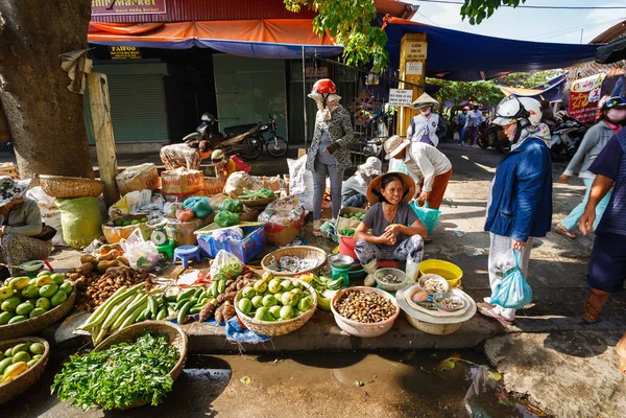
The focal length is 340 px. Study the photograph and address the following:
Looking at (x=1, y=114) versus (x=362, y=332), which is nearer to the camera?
(x=362, y=332)

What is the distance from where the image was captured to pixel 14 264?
12.1 ft

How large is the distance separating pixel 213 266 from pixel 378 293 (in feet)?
5.95

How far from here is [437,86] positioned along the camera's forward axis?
15.1m

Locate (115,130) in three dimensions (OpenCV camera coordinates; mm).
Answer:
(-6905, -2751, 11750)

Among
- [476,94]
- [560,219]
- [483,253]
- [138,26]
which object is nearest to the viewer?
[483,253]

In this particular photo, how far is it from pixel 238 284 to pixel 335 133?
2.49 m

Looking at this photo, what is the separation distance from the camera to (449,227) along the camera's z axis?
18.0 ft

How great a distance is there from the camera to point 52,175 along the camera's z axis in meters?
5.12

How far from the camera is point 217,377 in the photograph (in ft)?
9.14

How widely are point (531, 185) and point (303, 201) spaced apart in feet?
12.2

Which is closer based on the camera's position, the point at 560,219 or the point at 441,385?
the point at 441,385

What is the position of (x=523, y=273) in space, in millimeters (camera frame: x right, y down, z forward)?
(1817, 555, 2908)

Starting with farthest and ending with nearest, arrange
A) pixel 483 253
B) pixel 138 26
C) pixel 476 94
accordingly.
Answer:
pixel 476 94 > pixel 138 26 > pixel 483 253

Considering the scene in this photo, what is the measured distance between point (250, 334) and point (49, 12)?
5211mm

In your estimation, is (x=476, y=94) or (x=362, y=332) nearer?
(x=362, y=332)

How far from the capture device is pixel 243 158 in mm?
9422

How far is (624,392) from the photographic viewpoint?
2428 millimetres

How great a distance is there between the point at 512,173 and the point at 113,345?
11.7 ft

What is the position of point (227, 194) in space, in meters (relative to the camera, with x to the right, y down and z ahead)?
(-1.43, -0.24, 5.65)

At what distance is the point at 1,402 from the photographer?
2.43m

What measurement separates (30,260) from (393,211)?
4.10 m

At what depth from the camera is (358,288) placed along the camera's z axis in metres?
3.25
